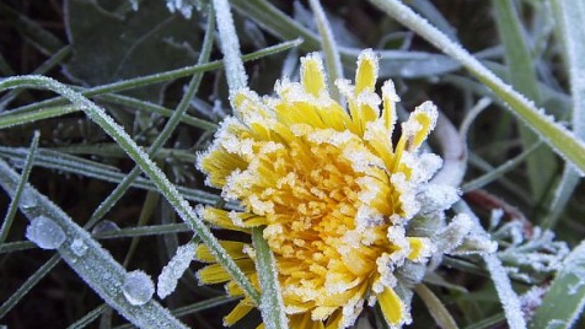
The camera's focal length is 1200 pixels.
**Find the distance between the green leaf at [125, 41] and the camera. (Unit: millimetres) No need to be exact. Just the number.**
152

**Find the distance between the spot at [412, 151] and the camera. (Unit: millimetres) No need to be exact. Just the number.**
121

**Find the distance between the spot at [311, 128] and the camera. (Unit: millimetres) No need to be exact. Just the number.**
122

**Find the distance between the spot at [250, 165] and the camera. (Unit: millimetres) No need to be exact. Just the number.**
123

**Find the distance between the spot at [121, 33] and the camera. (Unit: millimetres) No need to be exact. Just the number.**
152

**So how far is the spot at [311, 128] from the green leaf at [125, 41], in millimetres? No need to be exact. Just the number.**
40

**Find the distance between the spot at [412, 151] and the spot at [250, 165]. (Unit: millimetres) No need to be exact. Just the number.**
17

